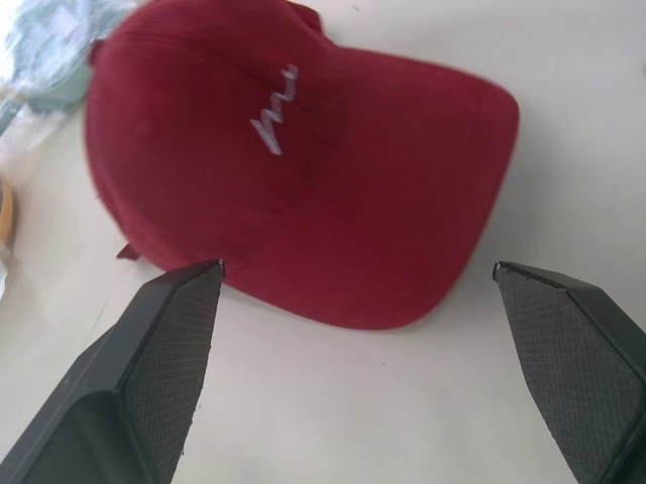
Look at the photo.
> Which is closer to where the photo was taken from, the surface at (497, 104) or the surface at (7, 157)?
the surface at (497, 104)
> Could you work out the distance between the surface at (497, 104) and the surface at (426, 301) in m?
0.100 meters
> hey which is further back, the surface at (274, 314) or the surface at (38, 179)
the surface at (38, 179)
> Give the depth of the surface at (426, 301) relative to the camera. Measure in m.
0.163 meters
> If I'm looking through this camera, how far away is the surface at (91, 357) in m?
0.060 meters
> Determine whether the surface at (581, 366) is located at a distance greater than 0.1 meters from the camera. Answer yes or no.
no
